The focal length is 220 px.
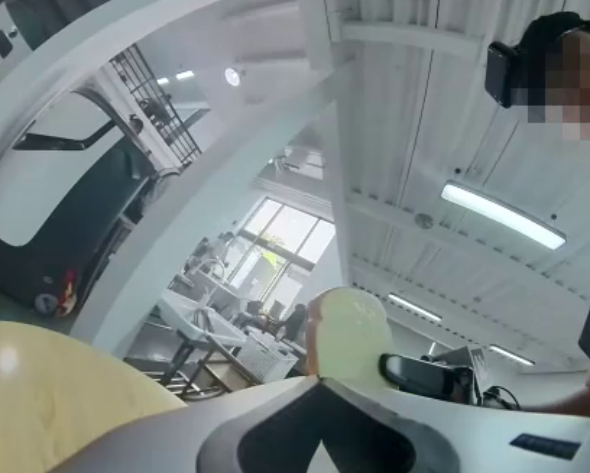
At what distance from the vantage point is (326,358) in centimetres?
17.0

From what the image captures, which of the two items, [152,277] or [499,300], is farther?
[499,300]

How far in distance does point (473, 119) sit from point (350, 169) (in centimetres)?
138.0

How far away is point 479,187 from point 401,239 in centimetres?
145.1

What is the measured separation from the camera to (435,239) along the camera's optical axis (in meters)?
2.22

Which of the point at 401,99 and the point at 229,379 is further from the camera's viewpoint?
the point at 401,99

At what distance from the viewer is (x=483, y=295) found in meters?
2.61

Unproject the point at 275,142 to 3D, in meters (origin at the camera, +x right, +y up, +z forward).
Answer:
(-0.118, 0.542, 1.237)

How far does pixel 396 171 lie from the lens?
6.925ft

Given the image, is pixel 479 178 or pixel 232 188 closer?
pixel 232 188

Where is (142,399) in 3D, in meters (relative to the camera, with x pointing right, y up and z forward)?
(-0.345, -0.338, 0.352)

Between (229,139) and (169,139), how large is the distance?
20.441 feet

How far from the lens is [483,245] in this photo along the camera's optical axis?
1996 millimetres

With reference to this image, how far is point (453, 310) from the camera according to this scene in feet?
10.92

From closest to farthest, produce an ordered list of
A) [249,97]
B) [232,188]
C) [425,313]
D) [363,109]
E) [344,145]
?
[232,188] → [363,109] → [344,145] → [425,313] → [249,97]

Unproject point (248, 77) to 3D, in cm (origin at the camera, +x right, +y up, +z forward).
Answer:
(-121.8, 392.5, 488.8)

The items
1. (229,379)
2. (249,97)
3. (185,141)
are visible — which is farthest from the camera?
(185,141)

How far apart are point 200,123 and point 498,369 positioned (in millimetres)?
10559

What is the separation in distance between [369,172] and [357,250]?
78.05 inches

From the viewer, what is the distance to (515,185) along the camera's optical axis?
4.327 feet

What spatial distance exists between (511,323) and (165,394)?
15.694 ft

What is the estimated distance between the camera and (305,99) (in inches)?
50.95

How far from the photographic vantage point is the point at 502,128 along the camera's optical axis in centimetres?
111.8
